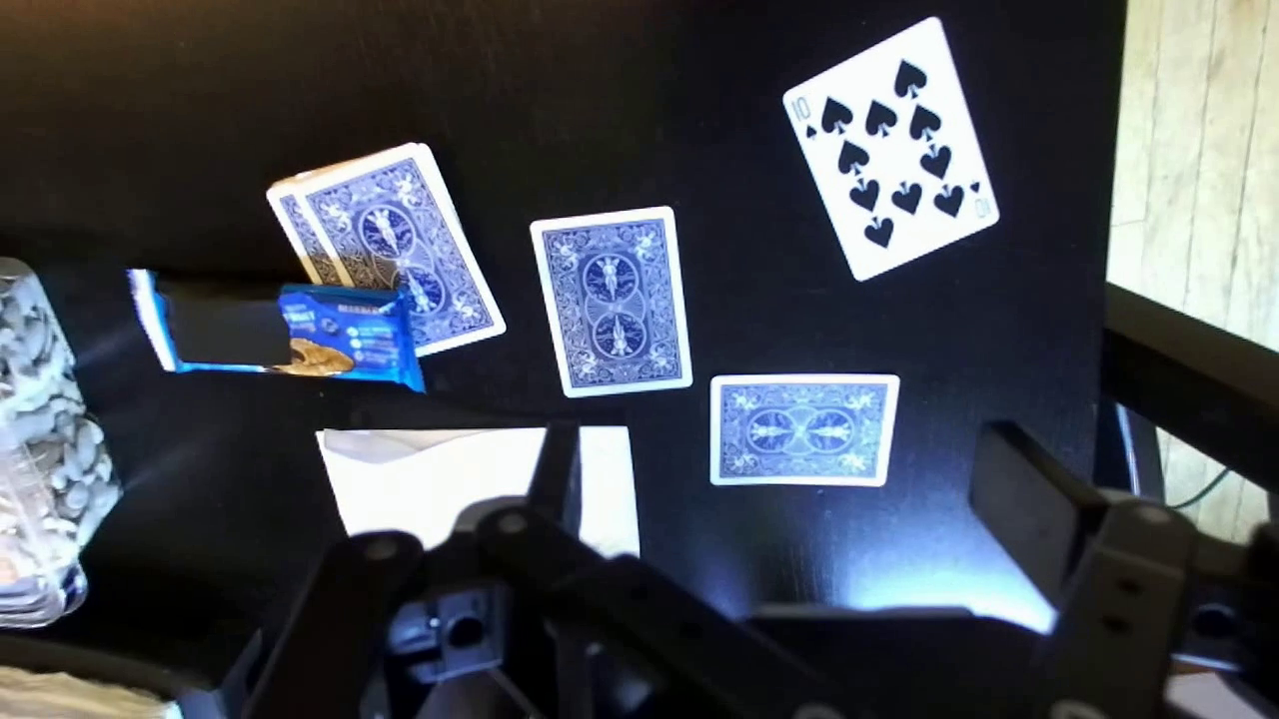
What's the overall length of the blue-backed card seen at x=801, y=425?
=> 3.5 inches
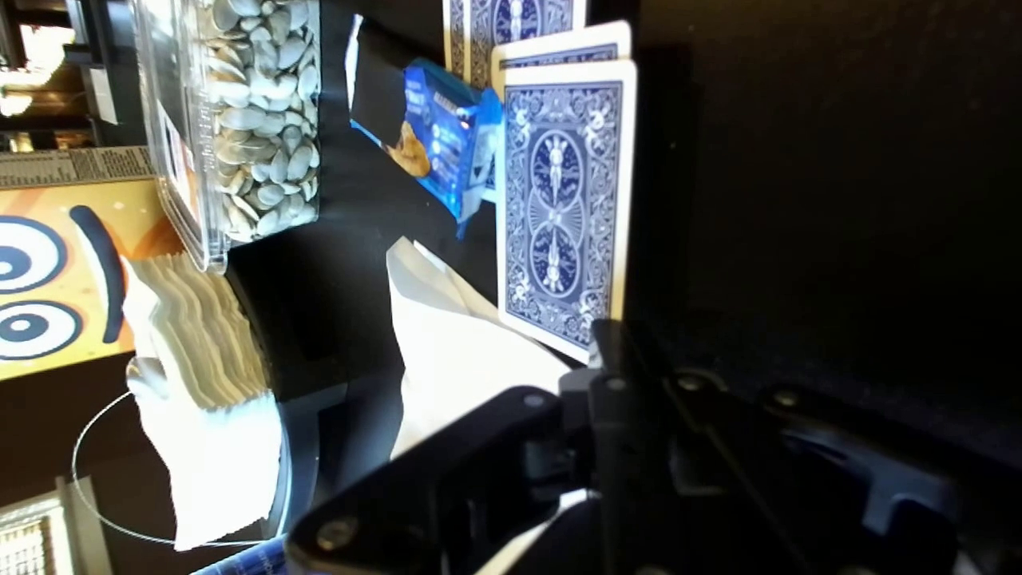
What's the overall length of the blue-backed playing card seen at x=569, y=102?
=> 3.6 inches
